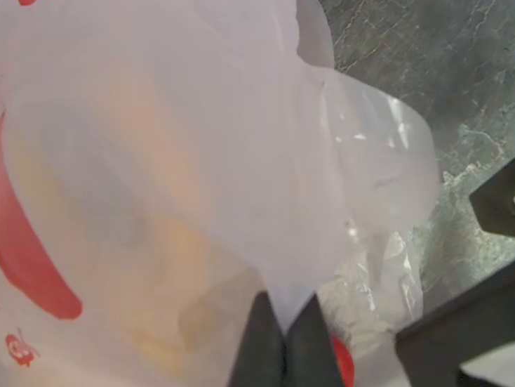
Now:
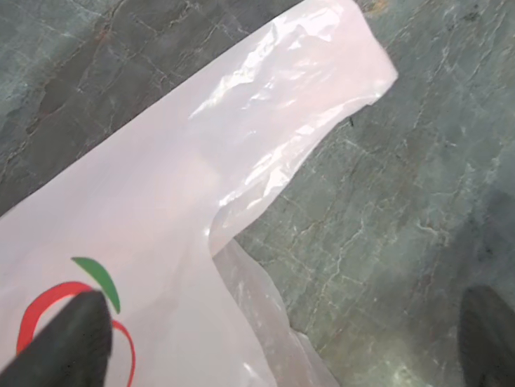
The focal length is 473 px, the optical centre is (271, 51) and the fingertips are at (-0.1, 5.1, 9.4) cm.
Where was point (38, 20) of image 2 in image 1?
out of view
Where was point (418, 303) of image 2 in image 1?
[465, 39]
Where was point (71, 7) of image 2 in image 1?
out of view
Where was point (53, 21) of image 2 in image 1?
out of view
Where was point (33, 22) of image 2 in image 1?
out of view
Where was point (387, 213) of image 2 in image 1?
out of view
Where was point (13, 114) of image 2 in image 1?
out of view
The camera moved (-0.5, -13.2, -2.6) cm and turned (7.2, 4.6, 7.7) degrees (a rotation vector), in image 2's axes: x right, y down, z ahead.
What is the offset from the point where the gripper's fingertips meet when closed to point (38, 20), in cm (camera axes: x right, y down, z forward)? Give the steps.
Match in image 1: out of view, so can't triangulate
Depth ~ 30.5 cm
Right of the camera = (x - centre x) * depth / focal length = (38 - 271) * 30.5 / 473 = -15.0 cm
Down from the camera = (y - centre y) * depth / focal length = (20 - 51) * 30.5 / 473 = -2.0 cm
From the fingertips = (right, down, depth) - fingertips = (-15.0, -2.0, 30.5) - (-0.1, 5.1, 9.4) = (-14.9, -7.1, 21.1) cm
If I closed now, would that point be between the fingertips? no
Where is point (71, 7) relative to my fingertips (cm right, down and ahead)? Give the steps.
Match in image 1: out of view, so can't triangulate
Depth ~ 30.8 cm
Right of the camera ~ -13.1 cm
Down from the camera ~ -2.7 cm
From the fingertips = (right, down, depth) - fingertips = (-13.1, -2.7, 30.8) - (-0.1, 5.1, 9.4) = (-13.0, -7.8, 21.4) cm
If I closed now, would that point be between the fingertips? no
